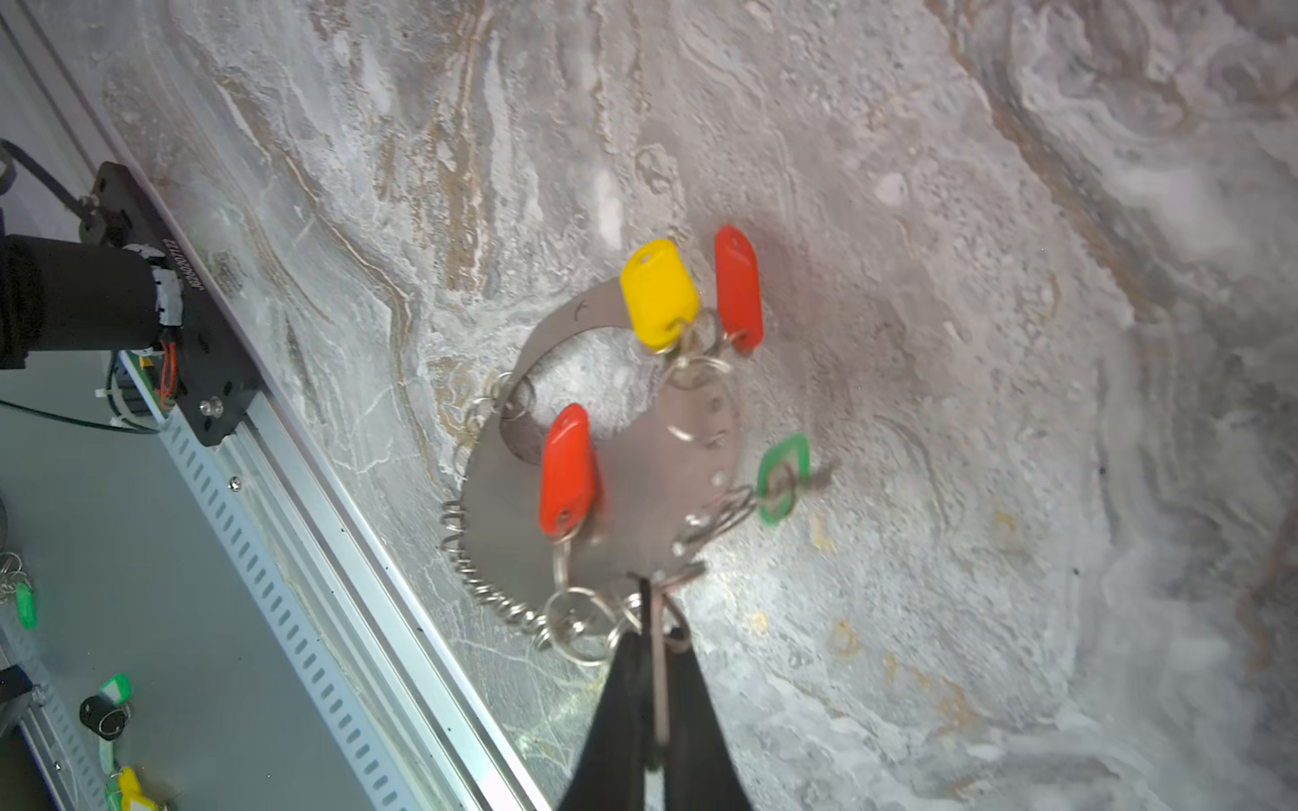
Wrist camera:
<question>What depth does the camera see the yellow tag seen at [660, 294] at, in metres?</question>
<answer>About 0.14 metres.</answer>
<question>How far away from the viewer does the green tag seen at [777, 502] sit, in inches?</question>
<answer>Approximately 7 inches.</answer>
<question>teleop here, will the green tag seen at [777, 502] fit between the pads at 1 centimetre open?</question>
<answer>nope</answer>
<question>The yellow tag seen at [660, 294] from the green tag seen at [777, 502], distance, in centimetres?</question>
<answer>Around 10 centimetres.</answer>
